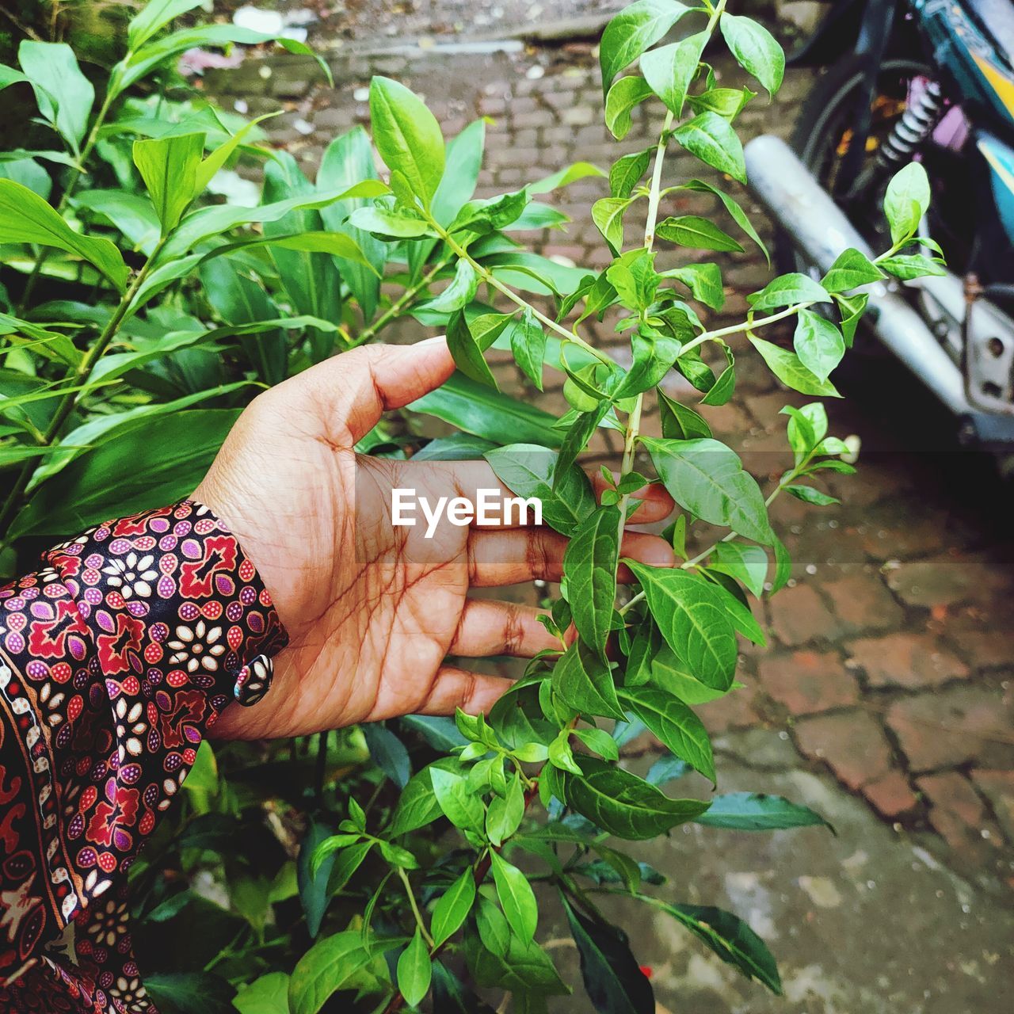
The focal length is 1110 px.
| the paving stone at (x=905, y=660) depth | 61 in |
